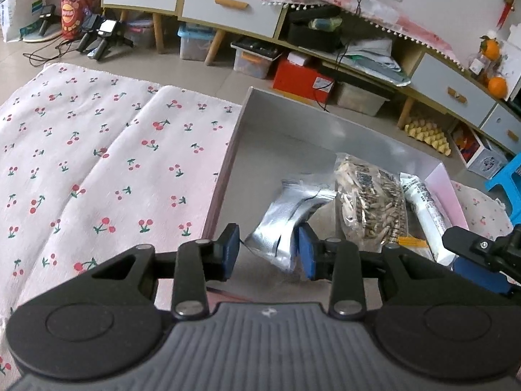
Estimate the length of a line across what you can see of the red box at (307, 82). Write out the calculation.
Actual size ≈ 22.3 cm
Endpoints: (276, 72), (330, 90)
Apparent size = √((330 - 276)² + (90 - 72)²) = 57 px
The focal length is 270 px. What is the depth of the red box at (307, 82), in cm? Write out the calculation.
Distance from the camera = focal length × actual size / apparent size = 270 × 22.3 / 57 = 105.6 cm
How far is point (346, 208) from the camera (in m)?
0.211
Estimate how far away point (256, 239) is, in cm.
14.5
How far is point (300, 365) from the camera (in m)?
0.041
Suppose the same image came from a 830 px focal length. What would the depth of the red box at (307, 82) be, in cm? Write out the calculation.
Distance from the camera = focal length × actual size / apparent size = 830 × 22.3 / 57 = 324.7 cm
